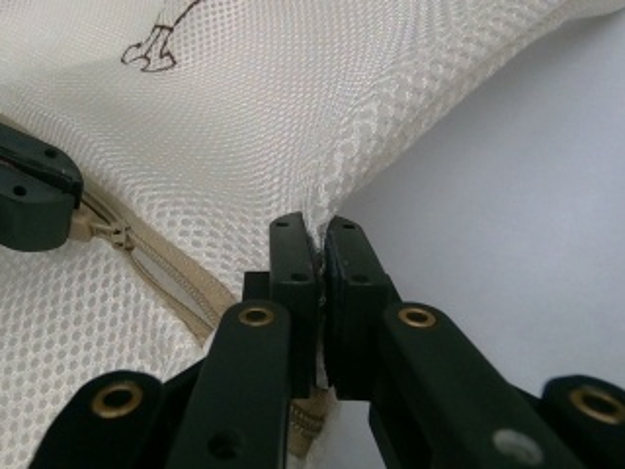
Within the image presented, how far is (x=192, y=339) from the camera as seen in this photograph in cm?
10.1

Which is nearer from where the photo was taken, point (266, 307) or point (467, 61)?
point (266, 307)

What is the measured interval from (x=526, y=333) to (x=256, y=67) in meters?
0.159

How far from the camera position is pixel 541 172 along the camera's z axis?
0.537 feet

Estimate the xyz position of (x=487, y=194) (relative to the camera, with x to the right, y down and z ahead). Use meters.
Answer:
(0.063, -0.015, 0.161)

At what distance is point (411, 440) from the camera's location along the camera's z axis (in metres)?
0.066

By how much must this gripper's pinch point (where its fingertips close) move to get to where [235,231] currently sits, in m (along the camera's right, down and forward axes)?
(-0.021, -0.007, 0.010)

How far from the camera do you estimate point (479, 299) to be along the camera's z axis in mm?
140

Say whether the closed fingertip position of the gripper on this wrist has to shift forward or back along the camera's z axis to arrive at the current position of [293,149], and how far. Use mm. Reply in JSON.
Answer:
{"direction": "forward", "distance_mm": 56}

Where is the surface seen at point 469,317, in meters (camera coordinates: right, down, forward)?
(0.049, 0.026, 0.137)

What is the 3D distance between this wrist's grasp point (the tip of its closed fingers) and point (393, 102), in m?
0.047

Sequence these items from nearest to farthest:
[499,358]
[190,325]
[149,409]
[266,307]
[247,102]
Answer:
[149,409], [266,307], [190,325], [499,358], [247,102]

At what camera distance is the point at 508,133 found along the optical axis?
175 millimetres

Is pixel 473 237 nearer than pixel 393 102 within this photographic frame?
No

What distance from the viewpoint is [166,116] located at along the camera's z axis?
0.191m

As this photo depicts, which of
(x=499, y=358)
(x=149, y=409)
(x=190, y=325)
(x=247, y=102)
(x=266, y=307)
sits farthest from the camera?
(x=247, y=102)

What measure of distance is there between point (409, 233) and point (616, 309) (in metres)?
0.064

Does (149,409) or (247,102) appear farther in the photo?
(247,102)

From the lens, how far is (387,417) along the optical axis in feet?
0.231

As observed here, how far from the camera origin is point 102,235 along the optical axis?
0.123m

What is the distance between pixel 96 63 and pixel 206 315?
19.6 centimetres

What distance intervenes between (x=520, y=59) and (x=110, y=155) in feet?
0.590

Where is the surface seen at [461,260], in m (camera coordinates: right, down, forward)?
(0.050, 0.009, 0.148)

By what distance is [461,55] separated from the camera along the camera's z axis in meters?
0.124

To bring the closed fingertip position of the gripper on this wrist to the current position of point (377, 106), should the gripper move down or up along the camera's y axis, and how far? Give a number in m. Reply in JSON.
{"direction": "up", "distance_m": 0.040}

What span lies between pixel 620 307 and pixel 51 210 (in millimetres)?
160

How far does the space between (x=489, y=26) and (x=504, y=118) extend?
0.057m
